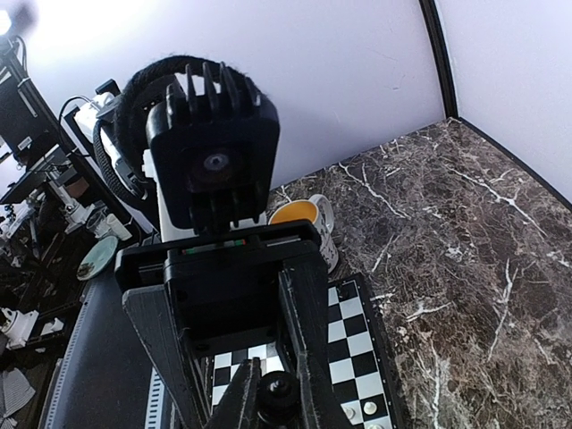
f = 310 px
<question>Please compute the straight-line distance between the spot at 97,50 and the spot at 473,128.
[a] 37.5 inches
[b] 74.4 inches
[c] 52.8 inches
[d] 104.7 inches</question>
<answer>a</answer>
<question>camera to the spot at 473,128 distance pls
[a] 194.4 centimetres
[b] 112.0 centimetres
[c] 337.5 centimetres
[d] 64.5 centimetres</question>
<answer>d</answer>
